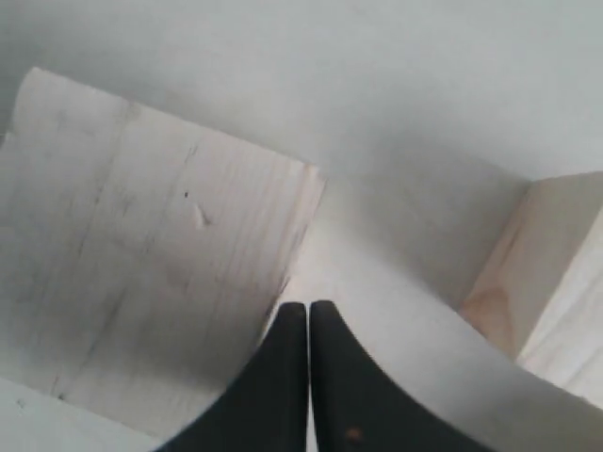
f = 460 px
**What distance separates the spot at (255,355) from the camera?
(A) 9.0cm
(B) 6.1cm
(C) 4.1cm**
(A) 9.0cm

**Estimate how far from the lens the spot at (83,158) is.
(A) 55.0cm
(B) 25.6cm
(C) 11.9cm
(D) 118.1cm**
(C) 11.9cm

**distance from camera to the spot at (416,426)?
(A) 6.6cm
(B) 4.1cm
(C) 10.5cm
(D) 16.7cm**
(A) 6.6cm

